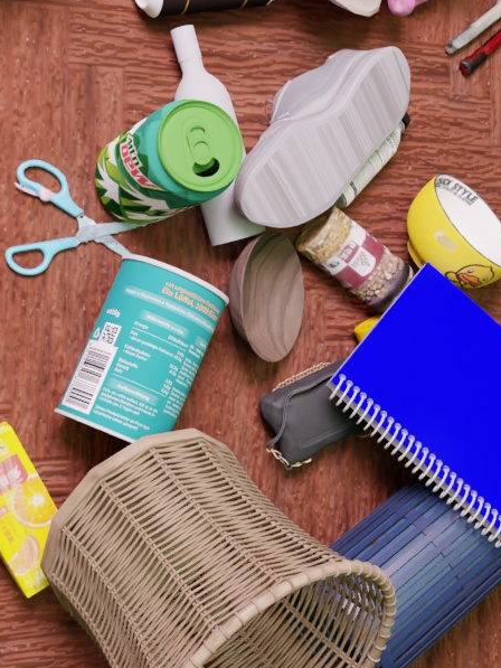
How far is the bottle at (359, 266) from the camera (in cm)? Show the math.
Endpoints: (307, 224), (398, 294)
True size ≈ 11.0 cm
Size in the image = √((398 - 307)² + (294 - 224)²) = 115 px
Focal length ≈ 1030 px
Depth = focal length · true size / size in the image = 1030 · 11.0 / 115 = 98.5 cm
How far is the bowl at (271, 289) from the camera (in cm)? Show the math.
Endpoints: (266, 231), (266, 362)
True size ≈ 11.9 cm
Size in the image = 362 - 231 = 131 px
Depth = focal length · true size / size in the image = 1030 · 11.9 / 131 = 93.6 cm
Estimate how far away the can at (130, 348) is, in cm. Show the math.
Endpoints: (180, 270), (108, 434)
True size ≈ 15.3 cm
Size in the image = √((180 - 108)² + (434 - 270)²) = 179 px
Depth = focal length · true size / size in the image = 1030 · 15.3 / 179 = 88.0 cm
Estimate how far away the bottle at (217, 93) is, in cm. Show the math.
Endpoints: (183, 25), (238, 240)
True size ≈ 20.1 cm
Size in the image = √((238 - 183)² + (240 - 25)²) = 222 px
Depth = focal length · true size / size in the image = 1030 · 20.1 / 222 = 93.3 cm
